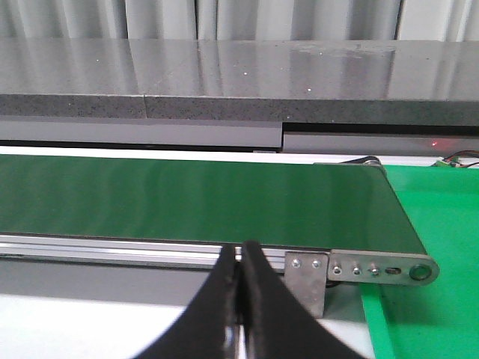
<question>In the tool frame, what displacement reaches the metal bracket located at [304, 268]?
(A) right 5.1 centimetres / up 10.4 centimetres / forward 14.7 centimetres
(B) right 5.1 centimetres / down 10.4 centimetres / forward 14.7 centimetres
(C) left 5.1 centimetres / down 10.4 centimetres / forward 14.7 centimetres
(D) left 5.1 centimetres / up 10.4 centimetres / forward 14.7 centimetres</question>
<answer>B</answer>
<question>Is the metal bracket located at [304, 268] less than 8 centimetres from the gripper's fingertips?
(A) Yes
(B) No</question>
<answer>B</answer>
